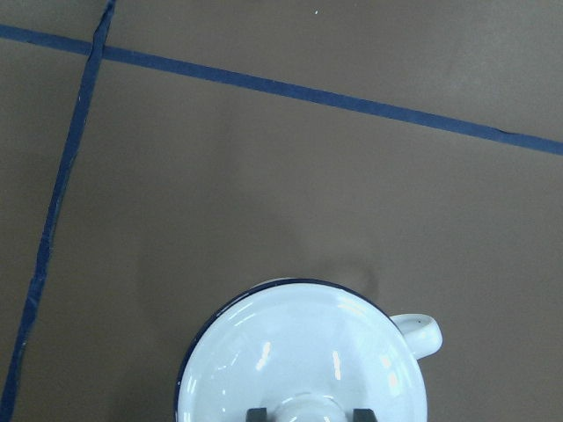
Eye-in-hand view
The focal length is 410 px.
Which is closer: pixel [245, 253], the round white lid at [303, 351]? the round white lid at [303, 351]
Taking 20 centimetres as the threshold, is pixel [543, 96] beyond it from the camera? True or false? true
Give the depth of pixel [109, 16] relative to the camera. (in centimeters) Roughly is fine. roughly 29 centimetres
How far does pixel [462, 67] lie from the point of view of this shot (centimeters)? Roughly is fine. roughly 30 centimetres
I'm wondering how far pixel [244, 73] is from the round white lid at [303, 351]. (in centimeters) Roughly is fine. roughly 20 centimetres
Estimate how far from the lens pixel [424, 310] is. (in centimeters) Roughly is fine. roughly 28 centimetres
